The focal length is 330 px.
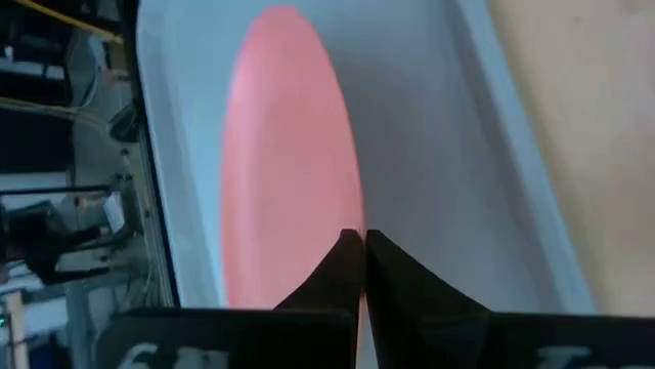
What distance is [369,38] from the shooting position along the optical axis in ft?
0.650

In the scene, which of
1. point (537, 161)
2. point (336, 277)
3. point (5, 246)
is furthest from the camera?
point (5, 246)

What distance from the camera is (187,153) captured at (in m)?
0.377

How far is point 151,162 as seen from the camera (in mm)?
412

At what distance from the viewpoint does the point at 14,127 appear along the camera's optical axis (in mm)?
2334

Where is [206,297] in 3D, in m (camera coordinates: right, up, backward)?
(-0.136, -0.120, -0.361)

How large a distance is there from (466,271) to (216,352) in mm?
158

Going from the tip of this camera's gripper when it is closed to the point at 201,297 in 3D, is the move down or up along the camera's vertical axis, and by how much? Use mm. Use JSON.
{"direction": "down", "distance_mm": 101}

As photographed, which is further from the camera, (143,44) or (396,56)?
(143,44)

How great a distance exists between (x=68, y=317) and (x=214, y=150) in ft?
7.938

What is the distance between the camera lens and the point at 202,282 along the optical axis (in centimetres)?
36.5

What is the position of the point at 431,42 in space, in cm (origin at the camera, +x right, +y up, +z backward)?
(5.3, 7.6, -17.2)

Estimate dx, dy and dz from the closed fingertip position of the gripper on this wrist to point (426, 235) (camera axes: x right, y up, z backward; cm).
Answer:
(4.3, -0.7, -7.3)

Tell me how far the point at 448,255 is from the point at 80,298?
2642 millimetres

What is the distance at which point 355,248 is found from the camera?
0.088m

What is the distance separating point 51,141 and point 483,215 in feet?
10.555

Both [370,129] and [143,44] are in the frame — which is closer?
[370,129]

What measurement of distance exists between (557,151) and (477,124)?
0.036 m

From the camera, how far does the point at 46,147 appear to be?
8.030ft

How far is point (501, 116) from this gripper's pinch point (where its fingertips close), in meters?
0.082

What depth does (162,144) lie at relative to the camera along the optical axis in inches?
15.49

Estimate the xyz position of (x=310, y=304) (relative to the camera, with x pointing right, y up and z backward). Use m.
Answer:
(-0.004, -0.021, -0.059)

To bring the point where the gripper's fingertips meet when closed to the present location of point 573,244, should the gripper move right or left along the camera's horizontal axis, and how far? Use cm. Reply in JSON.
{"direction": "right", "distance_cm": 8.1}

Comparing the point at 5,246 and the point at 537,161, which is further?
the point at 5,246

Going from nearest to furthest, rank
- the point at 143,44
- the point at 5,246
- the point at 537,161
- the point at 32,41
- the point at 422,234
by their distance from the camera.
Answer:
the point at 537,161 < the point at 422,234 < the point at 143,44 < the point at 5,246 < the point at 32,41

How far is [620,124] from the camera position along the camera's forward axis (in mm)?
126

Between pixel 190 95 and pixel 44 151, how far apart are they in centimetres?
285.5
